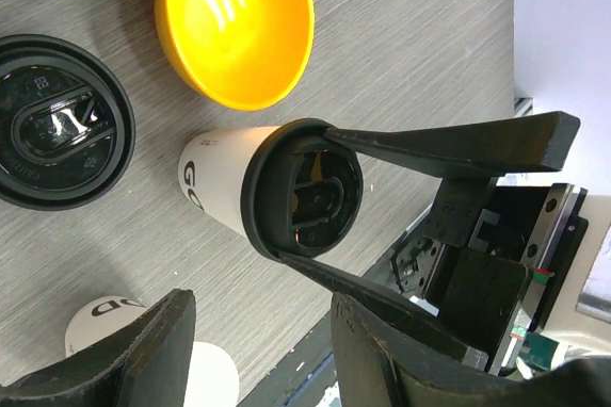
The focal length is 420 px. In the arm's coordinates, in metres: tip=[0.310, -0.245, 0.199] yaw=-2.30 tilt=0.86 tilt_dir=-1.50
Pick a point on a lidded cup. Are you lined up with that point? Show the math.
Lidded cup: pixel (219, 181)
Where the gripper would land if lowered vertically: (93, 209)
Offset right in the picture ≈ 0.056 m
Offset up in the picture ≈ 0.022 m
Picture right, in the arm's axes = (cos(yaw), sin(yaw)) = (cos(-2.30), sin(-2.30)) = (-0.666, -0.746)
Picture up, in the arm's axes = (-sin(yaw), cos(yaw)) = (0.746, -0.666)
Move = offset right * picture right + offset up * picture up = 0.056 * (-0.666, -0.746) + 0.022 * (0.746, -0.666) = (-0.021, -0.056) m
Target = tip + move = (0.310, -0.245) + (-0.021, -0.056) = (0.289, -0.301) m
Distance to move = sqrt((-0.021)^2 + (-0.056)^2) = 0.060 m
Lined up (within 0.02 m)? 0.060 >= 0.02, so no
